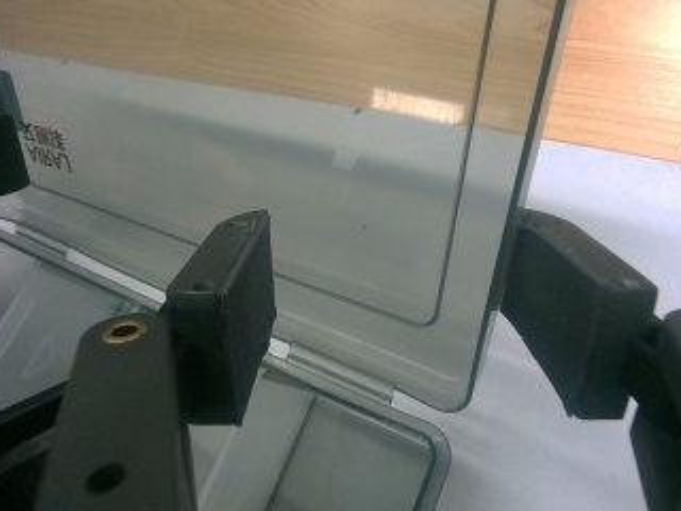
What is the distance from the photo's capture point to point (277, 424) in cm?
14.4

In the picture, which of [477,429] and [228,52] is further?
[228,52]

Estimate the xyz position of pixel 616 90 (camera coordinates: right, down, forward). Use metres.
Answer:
(0.118, -0.070, 0.192)

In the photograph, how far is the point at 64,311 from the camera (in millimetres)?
174

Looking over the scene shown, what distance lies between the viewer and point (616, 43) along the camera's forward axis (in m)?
0.200

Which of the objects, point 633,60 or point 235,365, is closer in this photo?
point 235,365

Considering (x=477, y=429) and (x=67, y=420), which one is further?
(x=477, y=429)

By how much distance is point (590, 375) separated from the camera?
0.075 m

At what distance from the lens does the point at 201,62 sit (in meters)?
0.262

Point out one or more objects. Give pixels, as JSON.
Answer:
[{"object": "lid", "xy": [258, 137]}]

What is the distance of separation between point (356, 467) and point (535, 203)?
108 millimetres

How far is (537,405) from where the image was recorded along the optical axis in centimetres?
13.7

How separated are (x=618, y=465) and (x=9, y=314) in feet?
0.635

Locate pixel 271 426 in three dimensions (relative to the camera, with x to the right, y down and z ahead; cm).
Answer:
(-2.1, 5.2, 14.2)

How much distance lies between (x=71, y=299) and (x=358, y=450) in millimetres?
118

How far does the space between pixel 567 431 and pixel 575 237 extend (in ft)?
0.241

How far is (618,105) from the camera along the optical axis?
189 millimetres

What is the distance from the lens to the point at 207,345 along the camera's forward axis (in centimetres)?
7.5
